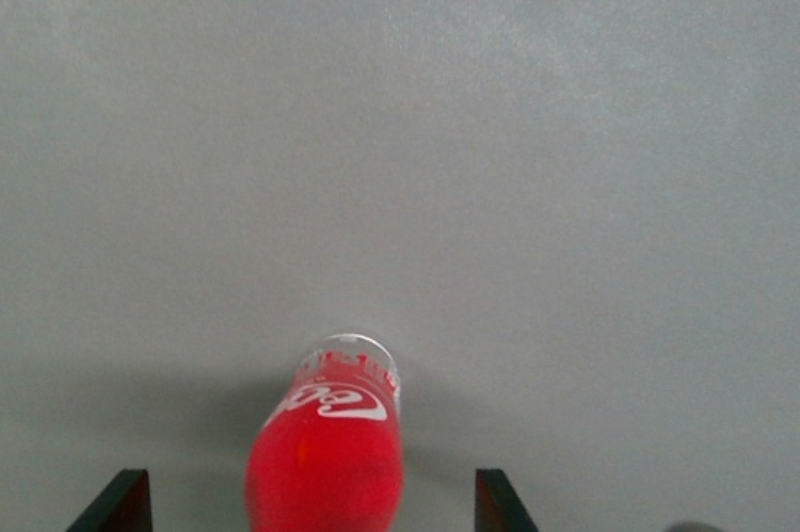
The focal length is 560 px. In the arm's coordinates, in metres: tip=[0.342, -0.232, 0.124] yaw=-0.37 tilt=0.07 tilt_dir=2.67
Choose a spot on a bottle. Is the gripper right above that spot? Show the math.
Bottle: at (323, 487)
Spot straight below the gripper: (306, 480)
Offset right in the image ≈ 0.006 m
Offset up in the image ≈ 0.004 m
Image right, in the arm's axes = (cos(yaw), sin(yaw)) = (cos(-0.37), sin(-0.37)) = (0.932, -0.362)
Image up, in the arm's axes = (-sin(yaw), cos(yaw)) = (0.362, 0.932)
Move = offset right × image right + offset up × image up = 0.006 × (0.932, -0.362) + 0.004 × (0.362, 0.932) = (0.007, 0.002) m
Target = tip + move = (0.342, -0.232) + (0.007, 0.002) = (0.349, -0.230) m
Distance to move = √(0.007² + 0.002²) = 0.007 m
Lined up (within 0.02 m)? 0.007 < 0.02, so yes
